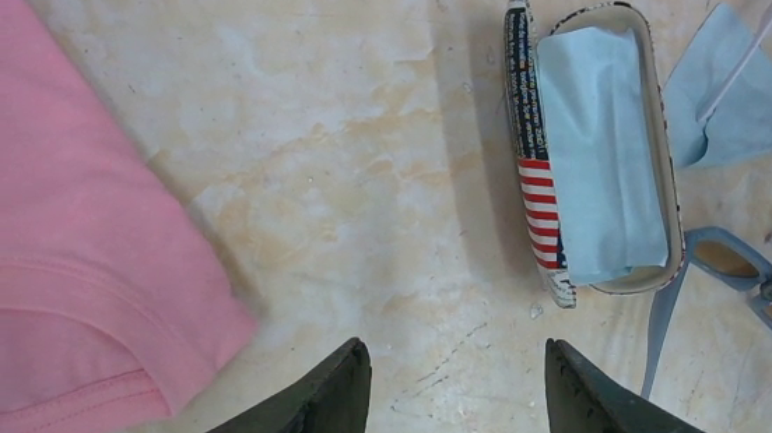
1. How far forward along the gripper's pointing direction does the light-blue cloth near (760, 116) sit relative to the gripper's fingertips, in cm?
25.5cm
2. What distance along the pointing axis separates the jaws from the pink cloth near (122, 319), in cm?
4.5cm
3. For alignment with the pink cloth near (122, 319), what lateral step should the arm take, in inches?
5.2in left
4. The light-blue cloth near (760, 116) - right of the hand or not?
yes
